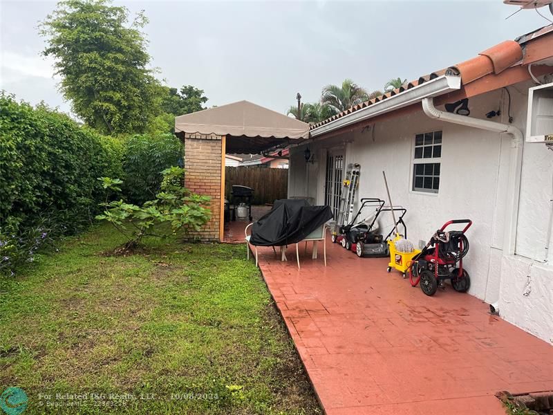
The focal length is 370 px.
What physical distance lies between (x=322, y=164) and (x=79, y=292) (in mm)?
8290

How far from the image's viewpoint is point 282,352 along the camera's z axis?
323 cm

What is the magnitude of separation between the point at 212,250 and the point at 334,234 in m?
2.86

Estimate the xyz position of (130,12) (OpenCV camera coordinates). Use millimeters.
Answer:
(-8962, -11970, 22422)

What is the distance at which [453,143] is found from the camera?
514 cm

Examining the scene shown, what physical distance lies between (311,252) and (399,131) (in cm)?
281

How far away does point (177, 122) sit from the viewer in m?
7.42

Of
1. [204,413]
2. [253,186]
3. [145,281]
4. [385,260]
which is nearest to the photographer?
[204,413]

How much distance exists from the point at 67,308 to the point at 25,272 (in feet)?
5.36

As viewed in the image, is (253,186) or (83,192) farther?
(253,186)

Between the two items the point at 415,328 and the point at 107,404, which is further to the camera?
the point at 415,328

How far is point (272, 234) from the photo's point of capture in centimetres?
592

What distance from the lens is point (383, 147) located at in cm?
741

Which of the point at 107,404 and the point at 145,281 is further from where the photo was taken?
the point at 145,281

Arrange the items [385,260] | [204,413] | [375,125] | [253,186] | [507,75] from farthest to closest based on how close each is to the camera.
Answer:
[253,186] → [375,125] → [385,260] → [507,75] → [204,413]

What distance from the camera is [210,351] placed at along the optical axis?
3.19 m

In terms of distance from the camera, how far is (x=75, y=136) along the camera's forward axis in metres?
7.76

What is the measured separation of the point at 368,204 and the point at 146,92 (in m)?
18.4

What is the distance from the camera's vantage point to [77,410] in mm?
2414

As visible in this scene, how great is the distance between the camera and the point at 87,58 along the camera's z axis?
19766mm

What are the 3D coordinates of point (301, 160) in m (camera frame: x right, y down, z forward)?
(0.93, -1.79, 13.80)

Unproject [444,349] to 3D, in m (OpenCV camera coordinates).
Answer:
(1.49, 1.26, 3.24)

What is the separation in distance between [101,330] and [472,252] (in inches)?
173
